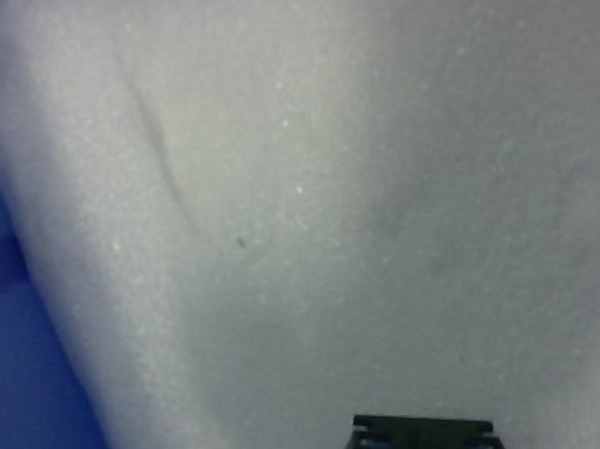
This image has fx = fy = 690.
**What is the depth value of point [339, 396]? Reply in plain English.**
175 millimetres.

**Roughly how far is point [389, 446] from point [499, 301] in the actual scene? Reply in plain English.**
About 46 millimetres apart.

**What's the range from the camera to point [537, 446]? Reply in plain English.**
Its depth is about 172 millimetres.

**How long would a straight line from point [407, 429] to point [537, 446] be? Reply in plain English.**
I get 40 millimetres.

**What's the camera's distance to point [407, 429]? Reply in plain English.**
I'd estimate 160 millimetres.

